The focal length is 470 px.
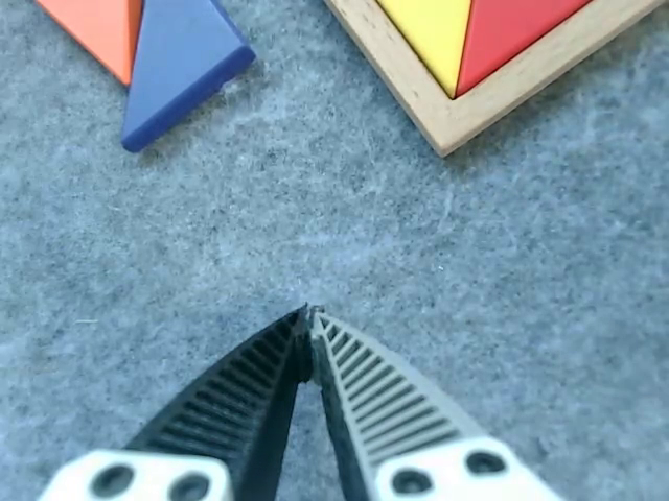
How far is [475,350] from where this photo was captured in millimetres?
125

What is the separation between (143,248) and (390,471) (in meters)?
0.102

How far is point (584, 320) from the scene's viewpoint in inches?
4.75

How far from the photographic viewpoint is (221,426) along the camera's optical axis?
87 mm

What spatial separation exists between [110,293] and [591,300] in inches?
5.32

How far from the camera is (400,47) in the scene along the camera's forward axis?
0.124 meters

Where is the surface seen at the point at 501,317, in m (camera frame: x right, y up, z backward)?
(0.044, -0.018, -0.124)

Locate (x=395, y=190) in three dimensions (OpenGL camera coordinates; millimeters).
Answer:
(17, 16, -131)

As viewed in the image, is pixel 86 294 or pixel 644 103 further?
pixel 86 294

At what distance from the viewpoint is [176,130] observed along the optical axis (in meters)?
0.142

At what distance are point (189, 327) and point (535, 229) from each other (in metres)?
0.100

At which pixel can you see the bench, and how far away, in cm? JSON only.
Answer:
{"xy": [503, 271], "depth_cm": 12.5}

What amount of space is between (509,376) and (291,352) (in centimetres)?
5.7

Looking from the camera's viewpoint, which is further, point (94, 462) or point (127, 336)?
point (127, 336)

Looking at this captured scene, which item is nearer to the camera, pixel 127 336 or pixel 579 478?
pixel 579 478

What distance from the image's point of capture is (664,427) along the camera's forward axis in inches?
4.57

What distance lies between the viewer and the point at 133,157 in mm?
144

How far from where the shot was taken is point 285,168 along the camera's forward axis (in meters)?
0.136
